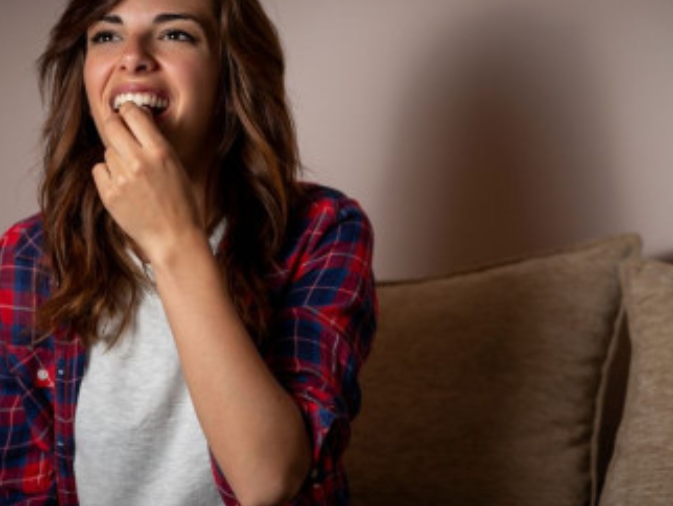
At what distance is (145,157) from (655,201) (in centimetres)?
92

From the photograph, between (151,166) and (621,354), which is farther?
(621,354)

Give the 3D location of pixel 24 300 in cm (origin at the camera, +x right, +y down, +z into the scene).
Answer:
(-38, 6, 169)

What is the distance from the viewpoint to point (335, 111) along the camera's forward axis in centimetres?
239

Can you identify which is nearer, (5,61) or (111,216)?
(111,216)

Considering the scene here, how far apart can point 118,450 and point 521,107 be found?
98 cm

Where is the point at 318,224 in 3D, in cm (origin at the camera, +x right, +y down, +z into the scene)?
(-2, -3, 168)

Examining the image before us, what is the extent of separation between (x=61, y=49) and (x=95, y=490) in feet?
1.80

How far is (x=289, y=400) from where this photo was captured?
1.46m

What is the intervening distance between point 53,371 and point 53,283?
0.37ft

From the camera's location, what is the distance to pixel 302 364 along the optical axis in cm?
155

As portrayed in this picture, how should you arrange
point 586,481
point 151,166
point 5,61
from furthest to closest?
point 5,61, point 586,481, point 151,166

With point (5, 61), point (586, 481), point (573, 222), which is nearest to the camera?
point (586, 481)

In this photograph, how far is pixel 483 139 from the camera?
228 centimetres

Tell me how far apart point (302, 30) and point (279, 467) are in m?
1.16

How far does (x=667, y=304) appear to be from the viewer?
178cm

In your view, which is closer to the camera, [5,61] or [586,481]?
[586,481]

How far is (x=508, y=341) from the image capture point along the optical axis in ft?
6.23

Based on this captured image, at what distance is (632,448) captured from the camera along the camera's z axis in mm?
1725

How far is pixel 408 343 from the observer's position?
192 cm

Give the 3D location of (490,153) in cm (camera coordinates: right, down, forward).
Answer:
(25, -16, 227)

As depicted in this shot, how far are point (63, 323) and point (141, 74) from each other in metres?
0.31

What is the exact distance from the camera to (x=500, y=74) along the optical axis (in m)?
2.25
